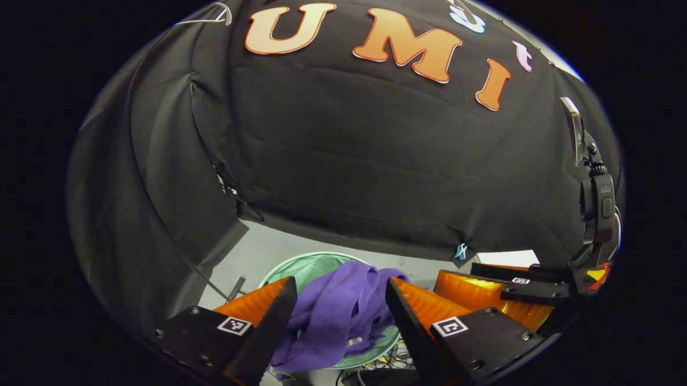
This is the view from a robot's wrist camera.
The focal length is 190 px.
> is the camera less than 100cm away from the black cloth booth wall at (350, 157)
yes
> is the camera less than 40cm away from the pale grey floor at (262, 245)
no
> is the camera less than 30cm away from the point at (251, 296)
yes
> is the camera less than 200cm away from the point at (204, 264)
yes
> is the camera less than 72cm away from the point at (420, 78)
yes
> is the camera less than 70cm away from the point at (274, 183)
no
